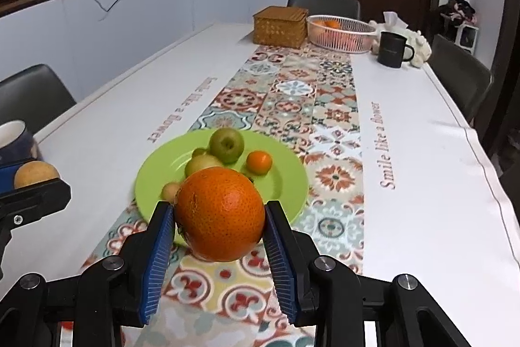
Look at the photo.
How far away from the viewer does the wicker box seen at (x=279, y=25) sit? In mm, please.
about 846 millimetres
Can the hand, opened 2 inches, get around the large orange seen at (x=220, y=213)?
yes
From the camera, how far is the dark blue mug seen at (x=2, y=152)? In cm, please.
about 32 centimetres
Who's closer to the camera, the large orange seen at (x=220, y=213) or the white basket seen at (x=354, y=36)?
the large orange
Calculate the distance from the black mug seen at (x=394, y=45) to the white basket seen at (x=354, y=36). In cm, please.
about 13 centimetres
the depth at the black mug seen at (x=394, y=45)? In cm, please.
about 72 centimetres
